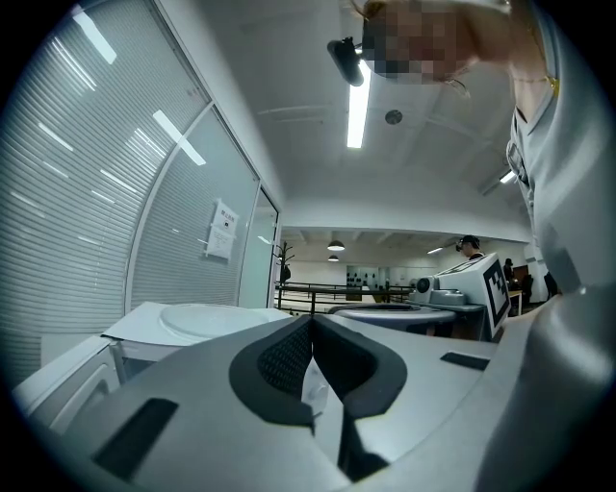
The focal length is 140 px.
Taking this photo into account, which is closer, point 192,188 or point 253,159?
point 192,188

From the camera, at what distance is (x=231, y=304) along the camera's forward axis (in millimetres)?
1257

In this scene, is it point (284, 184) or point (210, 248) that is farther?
point (284, 184)

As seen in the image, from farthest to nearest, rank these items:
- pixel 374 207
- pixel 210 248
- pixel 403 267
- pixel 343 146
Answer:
pixel 403 267
pixel 374 207
pixel 343 146
pixel 210 248

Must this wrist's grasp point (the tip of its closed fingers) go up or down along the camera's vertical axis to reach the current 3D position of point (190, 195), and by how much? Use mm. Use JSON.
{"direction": "up", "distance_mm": 385}

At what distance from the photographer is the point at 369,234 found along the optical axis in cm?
395.3

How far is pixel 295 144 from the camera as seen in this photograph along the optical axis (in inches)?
82.62

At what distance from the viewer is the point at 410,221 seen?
2331mm

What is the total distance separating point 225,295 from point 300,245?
3220mm

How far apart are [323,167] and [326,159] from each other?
0.258 meters

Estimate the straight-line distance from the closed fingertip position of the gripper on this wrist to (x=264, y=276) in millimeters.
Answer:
2122

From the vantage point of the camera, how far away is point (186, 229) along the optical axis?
2.564 feet

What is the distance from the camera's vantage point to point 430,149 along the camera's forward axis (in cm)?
183.9

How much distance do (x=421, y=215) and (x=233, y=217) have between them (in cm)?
302.6

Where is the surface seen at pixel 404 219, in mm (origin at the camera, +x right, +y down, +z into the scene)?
(1726, -466, 2351)

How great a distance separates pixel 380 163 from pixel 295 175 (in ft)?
5.452

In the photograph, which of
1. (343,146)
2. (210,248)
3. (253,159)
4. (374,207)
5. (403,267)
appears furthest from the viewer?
(403,267)

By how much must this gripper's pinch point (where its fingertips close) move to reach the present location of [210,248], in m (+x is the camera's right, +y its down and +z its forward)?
(-0.777, -0.028, 0.893)

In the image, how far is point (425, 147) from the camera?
1.839 metres

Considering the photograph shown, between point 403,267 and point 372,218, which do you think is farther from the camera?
point 403,267

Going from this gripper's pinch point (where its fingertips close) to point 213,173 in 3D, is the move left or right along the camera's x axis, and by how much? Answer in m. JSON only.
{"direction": "left", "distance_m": 0.767}

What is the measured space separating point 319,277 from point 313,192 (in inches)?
95.60

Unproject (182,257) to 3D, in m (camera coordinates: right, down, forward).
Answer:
(-0.813, 0.076, 0.757)

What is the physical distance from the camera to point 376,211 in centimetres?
243.1

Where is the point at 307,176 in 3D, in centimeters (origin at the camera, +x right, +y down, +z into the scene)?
(-4.0, -136.3, 271.1)

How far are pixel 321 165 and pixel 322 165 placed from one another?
1.8 cm

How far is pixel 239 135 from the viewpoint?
116.0 cm
